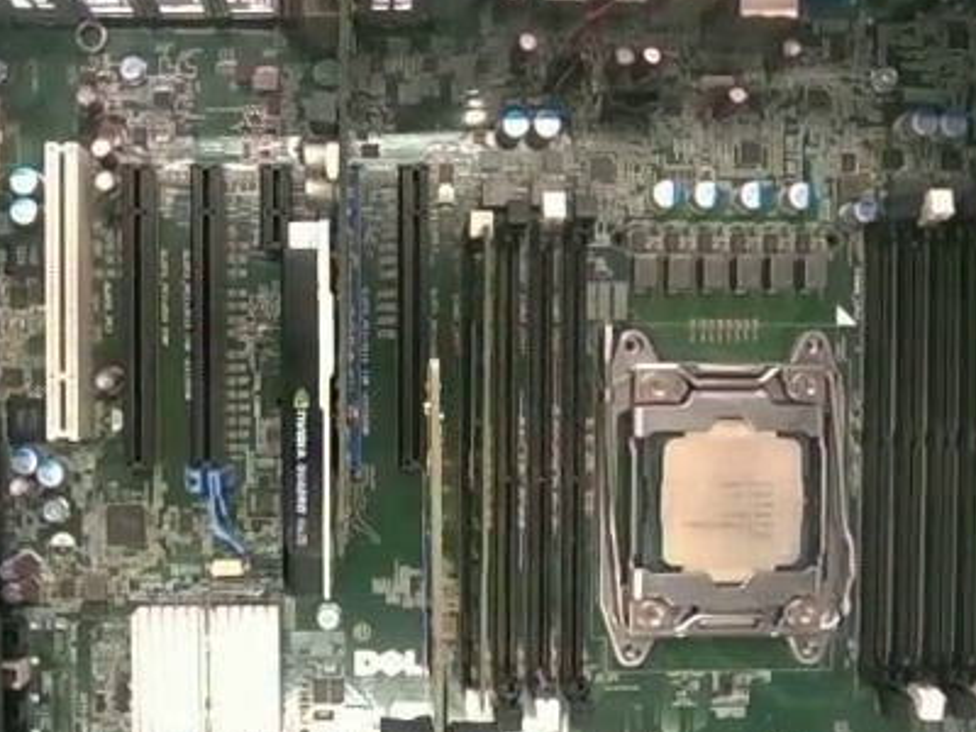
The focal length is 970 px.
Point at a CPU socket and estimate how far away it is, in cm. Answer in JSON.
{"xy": [725, 498], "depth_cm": 29.0}
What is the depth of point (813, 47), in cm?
29.4
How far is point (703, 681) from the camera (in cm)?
29.8
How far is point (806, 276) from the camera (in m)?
0.289
